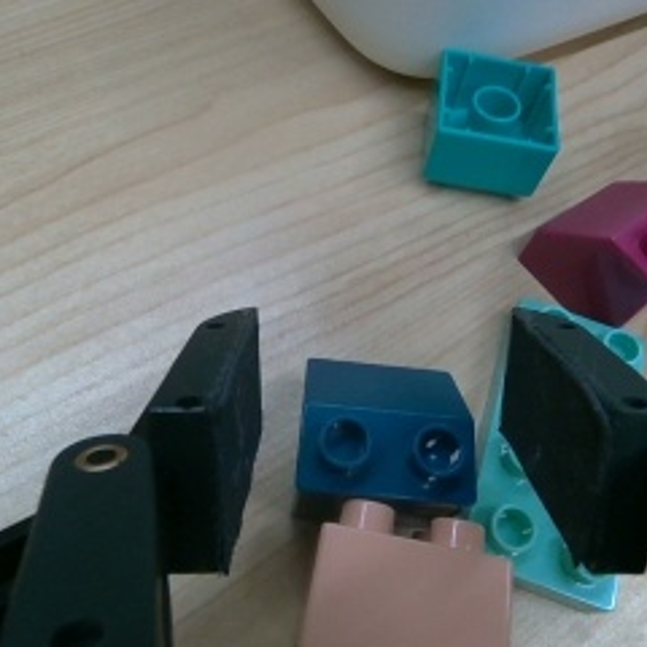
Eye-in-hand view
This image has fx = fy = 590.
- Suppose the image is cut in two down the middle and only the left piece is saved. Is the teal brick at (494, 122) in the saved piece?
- No
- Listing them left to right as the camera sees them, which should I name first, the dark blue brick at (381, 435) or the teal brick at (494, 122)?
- The dark blue brick
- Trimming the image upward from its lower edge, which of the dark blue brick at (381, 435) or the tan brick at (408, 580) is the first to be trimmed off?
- The tan brick
